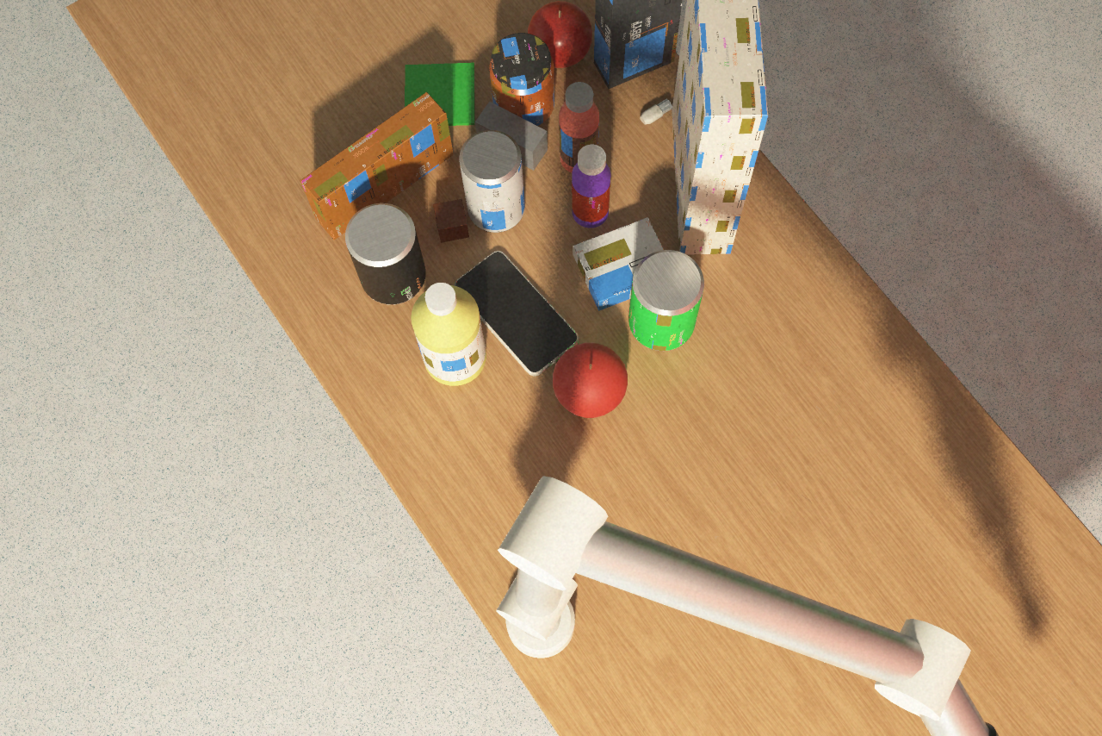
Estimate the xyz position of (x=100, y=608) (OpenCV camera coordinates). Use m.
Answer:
(-0.695, 0.371, 1.980)

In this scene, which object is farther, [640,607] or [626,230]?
[626,230]

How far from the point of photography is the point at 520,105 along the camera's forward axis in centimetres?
145.5

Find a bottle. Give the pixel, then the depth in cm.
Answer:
[577, 123], 139.0 cm

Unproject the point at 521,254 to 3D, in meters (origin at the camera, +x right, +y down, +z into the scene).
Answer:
(-0.034, -0.128, 1.454)

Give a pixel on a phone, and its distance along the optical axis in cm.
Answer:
(517,313), 142.1 cm

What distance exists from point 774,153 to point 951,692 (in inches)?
55.52

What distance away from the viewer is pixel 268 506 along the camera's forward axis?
2031 millimetres

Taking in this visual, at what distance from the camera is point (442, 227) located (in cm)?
143.1

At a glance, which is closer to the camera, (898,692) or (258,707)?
(898,692)

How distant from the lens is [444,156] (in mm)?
1486

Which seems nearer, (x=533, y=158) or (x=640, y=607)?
(x=640, y=607)

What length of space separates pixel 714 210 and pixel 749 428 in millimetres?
236

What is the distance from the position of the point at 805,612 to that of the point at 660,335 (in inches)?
19.57

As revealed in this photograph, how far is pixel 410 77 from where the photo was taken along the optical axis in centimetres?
153.1

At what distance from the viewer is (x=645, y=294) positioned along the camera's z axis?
1316 millimetres

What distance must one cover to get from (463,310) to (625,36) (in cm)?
38.9

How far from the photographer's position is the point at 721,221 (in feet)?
4.505

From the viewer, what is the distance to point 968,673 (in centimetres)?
128.9
